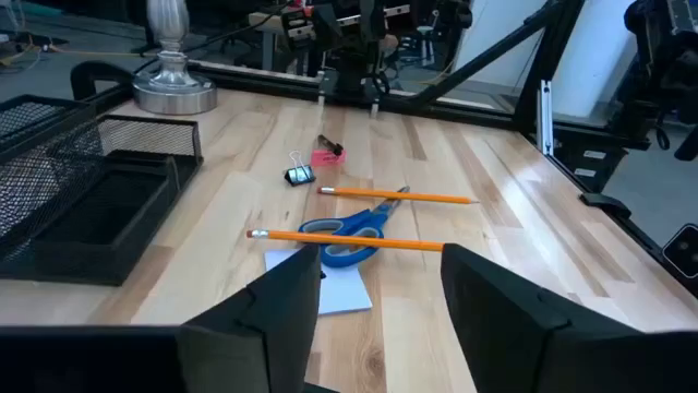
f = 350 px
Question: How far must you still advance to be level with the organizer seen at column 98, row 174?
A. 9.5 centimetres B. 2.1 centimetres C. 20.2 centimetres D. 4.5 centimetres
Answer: C

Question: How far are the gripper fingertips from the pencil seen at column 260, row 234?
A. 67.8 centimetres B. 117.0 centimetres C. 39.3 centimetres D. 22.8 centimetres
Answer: D

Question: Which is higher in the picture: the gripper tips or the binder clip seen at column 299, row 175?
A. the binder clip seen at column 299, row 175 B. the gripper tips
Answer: A

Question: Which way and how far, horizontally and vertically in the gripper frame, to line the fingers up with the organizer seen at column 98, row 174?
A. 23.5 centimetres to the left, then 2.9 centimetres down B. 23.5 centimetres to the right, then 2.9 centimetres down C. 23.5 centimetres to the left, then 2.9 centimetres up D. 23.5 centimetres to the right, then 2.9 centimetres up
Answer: A

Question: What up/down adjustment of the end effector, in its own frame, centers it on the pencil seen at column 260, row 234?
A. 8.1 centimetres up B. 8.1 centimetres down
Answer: B

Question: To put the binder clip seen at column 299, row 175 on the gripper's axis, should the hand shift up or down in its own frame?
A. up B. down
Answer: B

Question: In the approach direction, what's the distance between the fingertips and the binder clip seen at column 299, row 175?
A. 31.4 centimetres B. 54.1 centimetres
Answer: A

